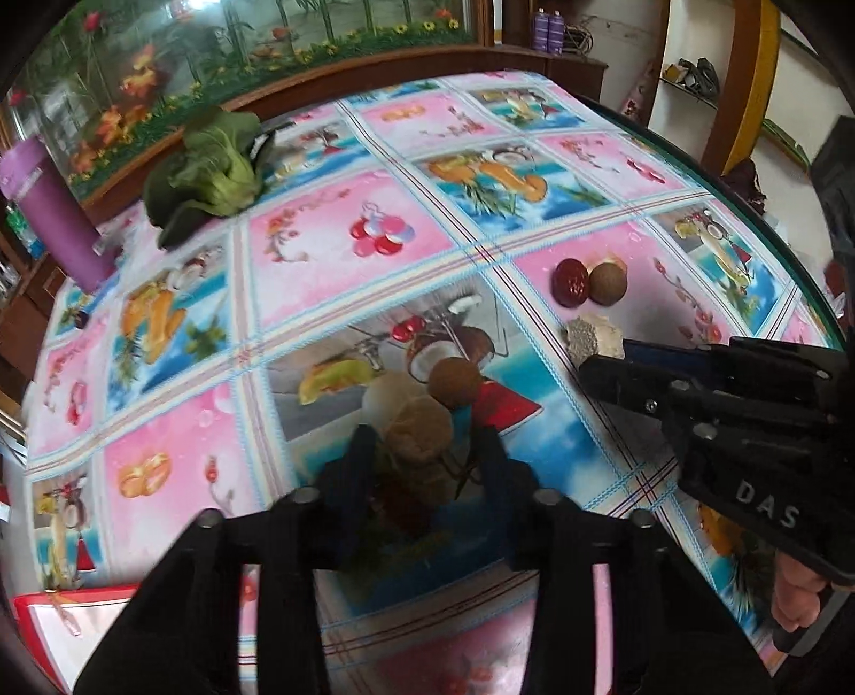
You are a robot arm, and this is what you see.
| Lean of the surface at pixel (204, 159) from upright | 27° |
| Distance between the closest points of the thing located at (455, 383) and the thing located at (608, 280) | 3.1in |
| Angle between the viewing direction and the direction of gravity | 31° |
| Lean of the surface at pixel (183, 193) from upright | 38° |
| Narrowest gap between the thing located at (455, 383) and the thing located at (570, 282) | 2.5in |
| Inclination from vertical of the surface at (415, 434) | 84° |
